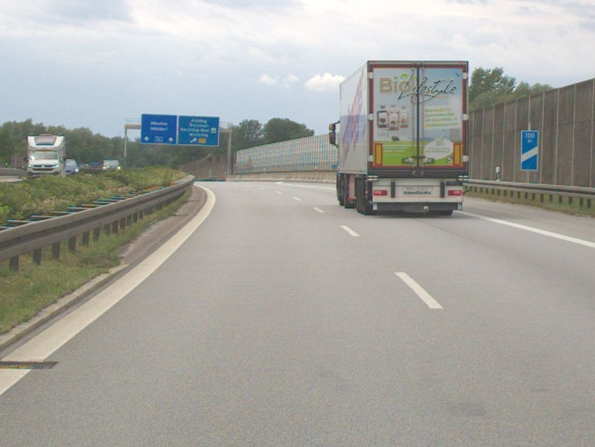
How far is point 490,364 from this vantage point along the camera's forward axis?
47.2 feet

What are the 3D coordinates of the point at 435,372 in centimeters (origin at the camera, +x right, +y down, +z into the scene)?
(98, 105, 1382)

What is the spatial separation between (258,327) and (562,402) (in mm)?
5655

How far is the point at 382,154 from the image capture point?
48579 millimetres

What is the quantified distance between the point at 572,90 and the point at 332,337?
5807cm

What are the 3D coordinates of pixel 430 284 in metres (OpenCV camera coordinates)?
(1.59, 0.73, 23.29)

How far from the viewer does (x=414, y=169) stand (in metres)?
48.4

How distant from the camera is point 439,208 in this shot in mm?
48745

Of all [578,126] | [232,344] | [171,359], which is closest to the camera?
[171,359]

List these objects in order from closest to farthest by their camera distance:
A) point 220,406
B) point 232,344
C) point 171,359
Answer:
point 220,406, point 171,359, point 232,344

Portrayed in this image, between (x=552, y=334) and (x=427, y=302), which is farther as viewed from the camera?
(x=427, y=302)

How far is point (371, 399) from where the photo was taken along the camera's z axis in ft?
40.6

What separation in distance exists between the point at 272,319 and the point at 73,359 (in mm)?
3903

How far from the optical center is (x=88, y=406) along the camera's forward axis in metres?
11.9

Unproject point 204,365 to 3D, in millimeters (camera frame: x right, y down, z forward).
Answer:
(-678, 1029, 14246)

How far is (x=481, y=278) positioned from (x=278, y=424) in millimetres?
13584

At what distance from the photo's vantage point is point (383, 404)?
12078mm

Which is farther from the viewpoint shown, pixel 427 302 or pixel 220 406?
pixel 427 302

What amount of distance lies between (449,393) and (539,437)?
2.13 m

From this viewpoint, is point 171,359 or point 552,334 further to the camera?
point 552,334

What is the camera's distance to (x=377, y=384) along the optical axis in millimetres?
13222

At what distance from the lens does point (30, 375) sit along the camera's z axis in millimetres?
13623

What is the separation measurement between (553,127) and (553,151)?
17.6 ft
